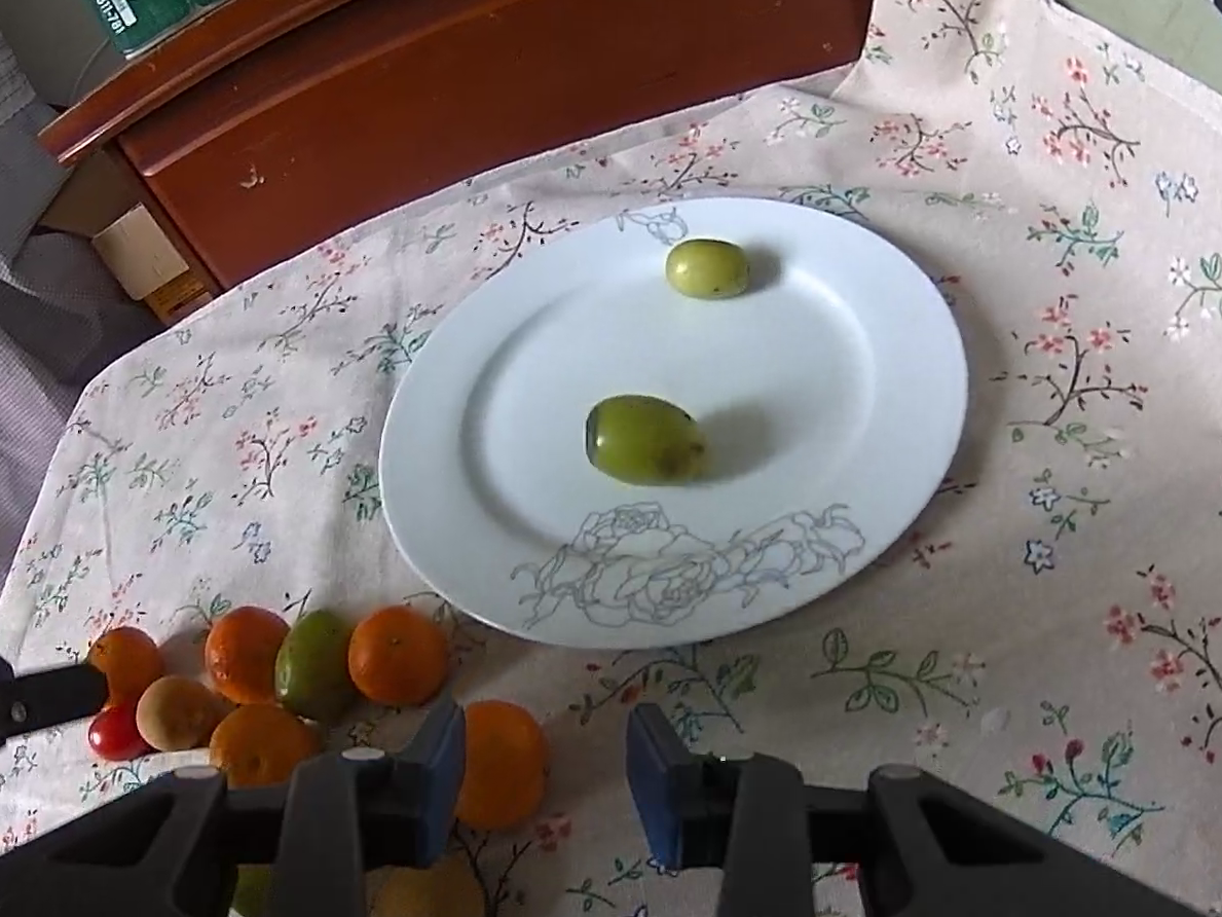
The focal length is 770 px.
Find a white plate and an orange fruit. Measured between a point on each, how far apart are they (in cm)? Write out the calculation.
White plate: pixel (858, 468), depth ≈ 20.5 cm
Orange fruit: pixel (504, 763), depth ≈ 17.6 cm
Offset across the image ≈ 12.3 cm
Depth offset = 20.5 − 17.6 = 2.9 cm
Straight-line distance = √(offset across the image² + depth offset²) = √(12.3² + 2.9²) = 12.6 cm
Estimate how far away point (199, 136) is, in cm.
34.0
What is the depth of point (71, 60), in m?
0.586
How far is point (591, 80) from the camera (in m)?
0.336
